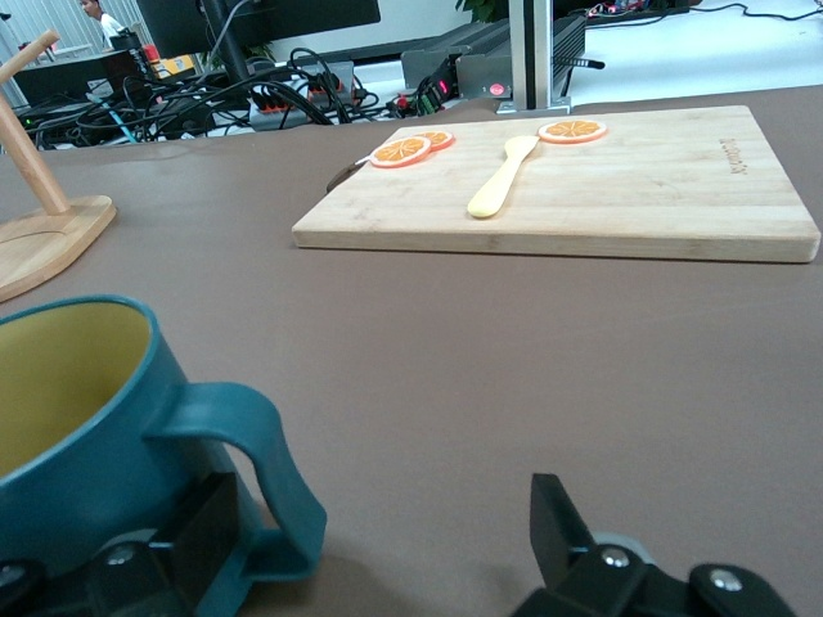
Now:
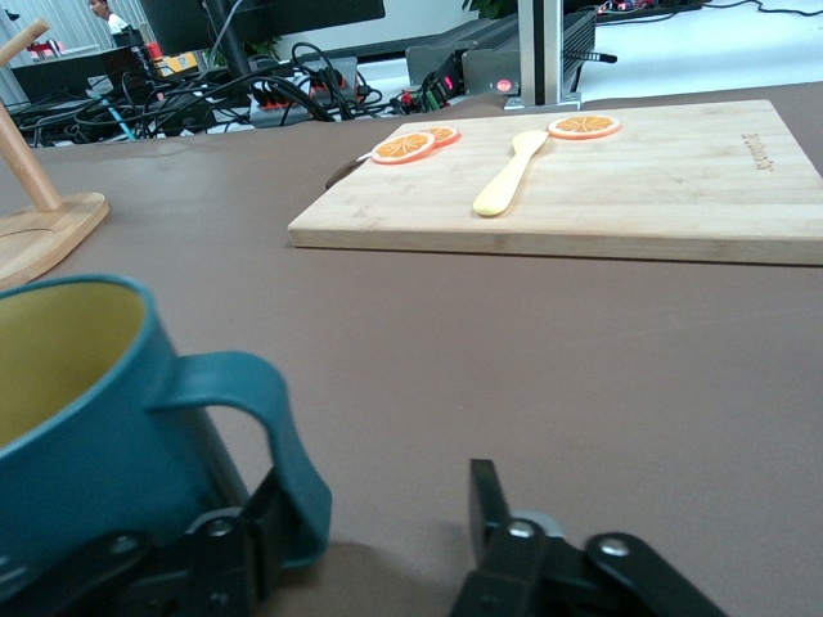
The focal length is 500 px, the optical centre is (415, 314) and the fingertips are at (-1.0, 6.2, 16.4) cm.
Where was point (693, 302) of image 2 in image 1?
[672, 297]
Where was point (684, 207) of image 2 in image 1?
[664, 209]
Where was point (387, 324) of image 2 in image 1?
[388, 320]
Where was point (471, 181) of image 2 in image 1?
[465, 184]
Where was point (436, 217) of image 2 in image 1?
[433, 219]
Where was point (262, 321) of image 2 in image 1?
[269, 319]
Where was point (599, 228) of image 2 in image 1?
[585, 228]
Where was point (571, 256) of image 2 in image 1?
[560, 255]
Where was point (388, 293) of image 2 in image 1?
[389, 291]
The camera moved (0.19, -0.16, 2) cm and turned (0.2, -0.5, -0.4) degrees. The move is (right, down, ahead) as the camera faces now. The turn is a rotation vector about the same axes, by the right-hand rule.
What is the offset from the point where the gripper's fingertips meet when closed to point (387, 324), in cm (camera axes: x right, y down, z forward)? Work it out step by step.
In image 1: (388, 320)
Lens distortion: small
Corrected for the turn = (388, 320) rotated by (-0.2, 0.5, 0.4) degrees = (392, 322)
Parallax in x = 392 - 387 = 5 px, too small to triangulate
Depth ≈ 26.6 cm
Right of the camera = (x - centre x) × depth / focal length = (387 - 415) × 26.6 / 500 = -1.5 cm
Down from the camera = (y - centre y) × depth / focal length = (324 - 314) × 26.6 / 500 = 0.5 cm
From the fingertips = (right, down, depth) - fingertips = (-1.5, 0.5, 26.6) - (-1.0, 6.2, 16.4) = (-0.5, -5.7, 10.2) cm
Would the fingertips close on that exact spot? no
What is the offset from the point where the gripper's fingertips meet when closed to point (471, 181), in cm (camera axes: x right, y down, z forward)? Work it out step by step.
In image 1: (465, 184)
Lens distortion: small
Corrected for the turn = (465, 184) rotated by (-0.2, 0.5, 0.4) degrees = (470, 186)
Parallax in y = 186 - 181 = 5 px, too small to triangulate
Depth ≈ 36.6 cm
Right of the camera = (x - centre x) × depth / focal length = (471 - 415) × 36.6 / 500 = 4.1 cm
Down from the camera = (y - centre y) × depth / focal length = (181 - 314) × 36.6 / 500 = -9.7 cm
From the fingertips = (right, down, depth) - fingertips = (4.1, -9.7, 36.6) - (-1.0, 6.2, 16.4) = (5.1, -15.9, 20.2) cm
Would the fingertips close on that exact spot? no
